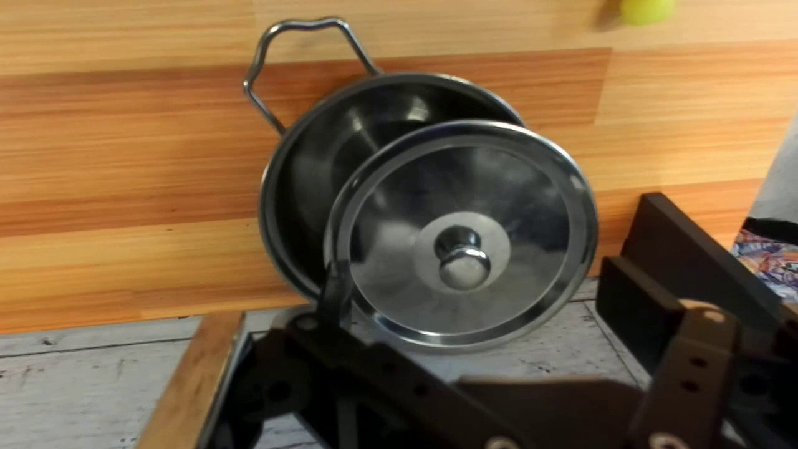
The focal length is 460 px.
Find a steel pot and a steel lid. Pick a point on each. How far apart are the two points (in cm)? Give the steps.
Steel pot: pixel (311, 168), depth ~ 16.1 cm
Steel lid: pixel (399, 200), depth ~ 14.9 cm
Difference in the image plane ~ 3.3 cm
Depth difference = 16.1 - 14.9 = 1.2 cm
Distance = sqrt(difference in the image plane**2 + depth difference**2) = sqrt(3.3**2 + 1.2**2) = 3.5 cm
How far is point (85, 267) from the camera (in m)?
0.19
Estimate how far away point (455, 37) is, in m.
0.16
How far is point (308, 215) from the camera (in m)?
0.17
